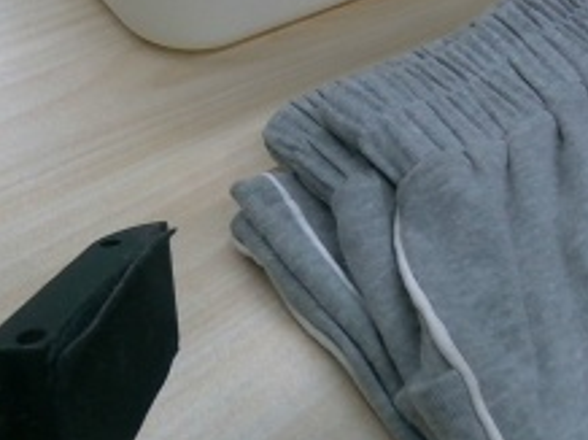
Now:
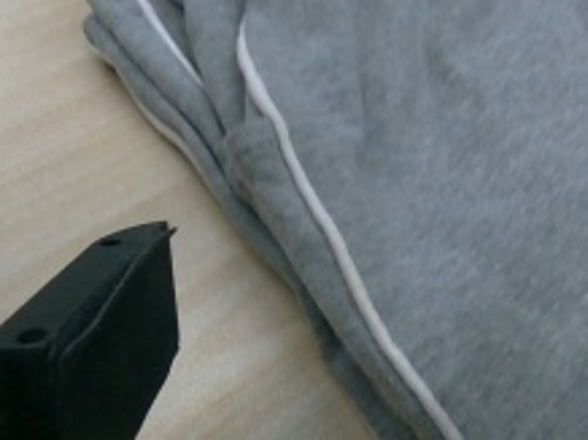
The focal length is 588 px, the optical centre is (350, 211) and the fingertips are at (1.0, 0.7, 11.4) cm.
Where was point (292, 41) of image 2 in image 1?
[458, 270]
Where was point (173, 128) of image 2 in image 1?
[329, 336]
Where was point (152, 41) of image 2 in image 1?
[306, 250]
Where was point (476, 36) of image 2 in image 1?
out of view
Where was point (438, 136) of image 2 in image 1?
out of view
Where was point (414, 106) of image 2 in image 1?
[562, 316]
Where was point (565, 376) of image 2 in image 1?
out of view
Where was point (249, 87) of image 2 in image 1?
[425, 325]
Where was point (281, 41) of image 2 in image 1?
[447, 270]
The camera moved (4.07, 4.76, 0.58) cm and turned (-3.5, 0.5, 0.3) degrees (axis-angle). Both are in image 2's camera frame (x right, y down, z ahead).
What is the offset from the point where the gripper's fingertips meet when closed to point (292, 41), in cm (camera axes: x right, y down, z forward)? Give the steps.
Match in image 1: (458, 270)
Lens distortion: small
With the camera's turn undone = (458, 270) rotated by (3.5, -0.5, -0.3) degrees = (452, 233)
Parallax in y = 233 - 41 = 192 px
Pixels from centre = 233 - 211 = 22 px
Depth = (focal length * move down - pixels from centre * move ahead) / parallax = (588 * 4.76 - 22 * 0.58) / 192 = (2798.88 - 12.76) / 192 = 2786.12 / 192 = 14.5 cm
Right of the camera = (x - centre x) * depth / focal length = (292 - 350) * 14.5 / 588 = -1.4 cm
Down from the camera = (y - centre y) * depth / focal length = (41 - 211) * 14.5 / 588 = -4.2 cm
From the fingertips = (right, down, depth) - fingertips = (-1.4, -4.2, 14.5) - (1.0, 0.7, 11.4) = (-2.4, -4.9, 3.1) cm
Between the fingers? no
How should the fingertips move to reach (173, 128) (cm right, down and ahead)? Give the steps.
Match in image 1: (329, 336)
Lens distortion: small
With the camera's turn undone = (329, 336) rotated by (3.5, -0.5, -0.3) degrees = (325, 299)
Parallax in y = 299 - 128 = 171 px
Pixels from centre = 299 - 211 = 88 px
Depth = (focal length * move down - pixels from centre * move ahead) / parallax = (588 * 4.76 - 88 * 0.58) / 171 = (2798.88 - 51.04) / 171 = 2747.84 / 171 = 16.1 cm
Right of the camera = (x - centre x) * depth / focal length = (173 - 350) * 16.1 / 588 = -4.8 cm
Down from the camera = (y - centre y) * depth / focal length = (128 - 211) * 16.1 / 588 = -2.3 cm
From the fingertips = (right, down, depth) - fingertips = (-4.8, -2.3, 16.1) - (1.0, 0.7, 11.4) = (-5.8, -3.0, 4.7) cm
Between the fingers? no
